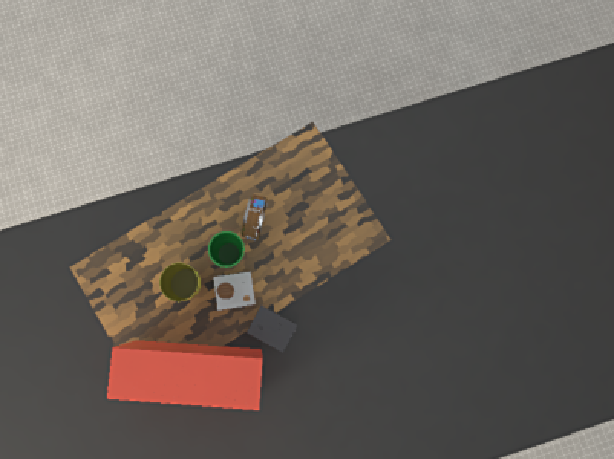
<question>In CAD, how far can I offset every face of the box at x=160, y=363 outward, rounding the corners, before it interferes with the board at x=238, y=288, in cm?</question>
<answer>6.8 cm.</answer>
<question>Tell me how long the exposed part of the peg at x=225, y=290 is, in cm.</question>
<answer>3.6 cm.</answer>
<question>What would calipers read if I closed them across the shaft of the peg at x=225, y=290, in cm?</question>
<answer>3.2 cm.</answer>
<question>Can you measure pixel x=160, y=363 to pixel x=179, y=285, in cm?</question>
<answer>22.7 cm.</answer>
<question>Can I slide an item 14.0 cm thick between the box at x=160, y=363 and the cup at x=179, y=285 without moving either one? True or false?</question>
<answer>False.</answer>
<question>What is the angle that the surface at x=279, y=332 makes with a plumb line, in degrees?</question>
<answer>85°.</answer>
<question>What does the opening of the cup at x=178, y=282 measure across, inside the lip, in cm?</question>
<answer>6.8 cm.</answer>
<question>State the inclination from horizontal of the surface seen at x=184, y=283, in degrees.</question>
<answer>0°.</answer>
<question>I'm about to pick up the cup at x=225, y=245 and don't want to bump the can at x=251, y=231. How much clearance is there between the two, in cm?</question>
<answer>1.3 cm.</answer>
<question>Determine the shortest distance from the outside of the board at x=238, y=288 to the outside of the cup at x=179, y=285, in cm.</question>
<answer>2.5 cm.</answer>
